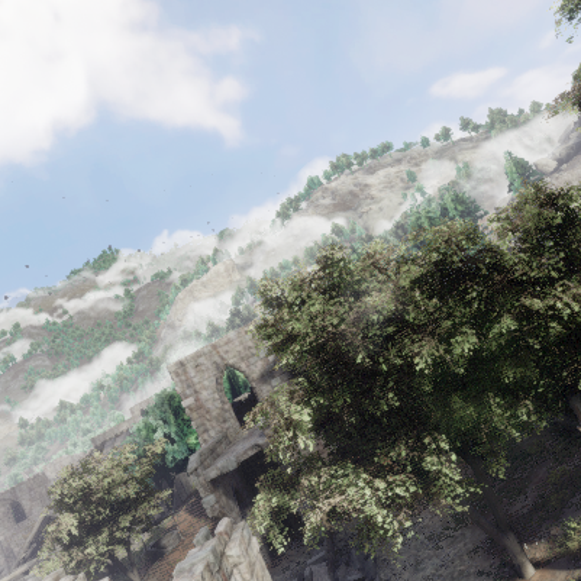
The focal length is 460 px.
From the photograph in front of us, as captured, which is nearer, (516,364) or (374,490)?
(516,364)

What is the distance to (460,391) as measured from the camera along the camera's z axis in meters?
12.2

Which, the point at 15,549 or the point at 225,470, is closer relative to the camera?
the point at 225,470

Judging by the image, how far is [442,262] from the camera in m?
11.2

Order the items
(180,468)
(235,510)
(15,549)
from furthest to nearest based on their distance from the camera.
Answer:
(15,549)
(180,468)
(235,510)

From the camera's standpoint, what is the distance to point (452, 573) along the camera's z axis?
15715 mm

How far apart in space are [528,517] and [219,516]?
38.6 ft

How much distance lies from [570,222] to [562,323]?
332 cm

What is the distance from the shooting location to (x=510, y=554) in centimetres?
1331

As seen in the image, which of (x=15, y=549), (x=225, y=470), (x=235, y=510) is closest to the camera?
(x=225, y=470)

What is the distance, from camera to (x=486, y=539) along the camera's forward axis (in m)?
16.1

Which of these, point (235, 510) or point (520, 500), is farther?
point (235, 510)

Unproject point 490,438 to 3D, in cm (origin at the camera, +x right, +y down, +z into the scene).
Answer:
(531, 388, 1257)

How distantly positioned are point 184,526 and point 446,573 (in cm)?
2197

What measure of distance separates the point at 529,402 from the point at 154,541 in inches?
1184

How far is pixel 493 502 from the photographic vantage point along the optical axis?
13.4 m

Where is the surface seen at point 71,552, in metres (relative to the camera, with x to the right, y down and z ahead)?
(-10.58, 12.60, 23.67)

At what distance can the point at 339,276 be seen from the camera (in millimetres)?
13705

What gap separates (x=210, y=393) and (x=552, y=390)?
63.6 ft

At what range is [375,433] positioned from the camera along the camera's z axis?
13.1 m

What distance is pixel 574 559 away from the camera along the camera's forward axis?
12.5m

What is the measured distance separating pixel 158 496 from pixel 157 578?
4.08m

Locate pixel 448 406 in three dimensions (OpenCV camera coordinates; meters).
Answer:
(3.69, 2.67, 11.00)
